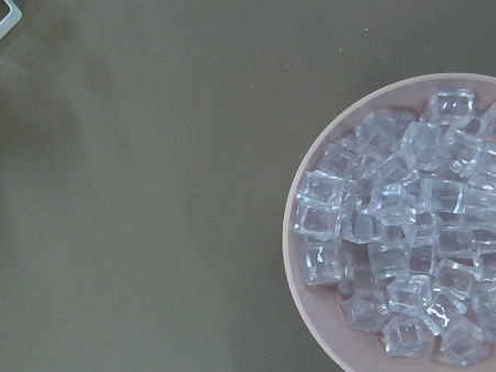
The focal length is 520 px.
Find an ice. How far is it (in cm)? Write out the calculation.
Pixel: (407, 335)
Endpoints: (383, 336), (432, 336)
Size in pixels = 432 - 383 = 49 px
Physical size ≈ 3.3 cm
Depth = focal length × physical size / size in pixels = 520 × 3.3 / 49 = 35.0 cm
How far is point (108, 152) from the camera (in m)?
0.42
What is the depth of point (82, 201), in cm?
42.8
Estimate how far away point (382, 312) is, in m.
0.35
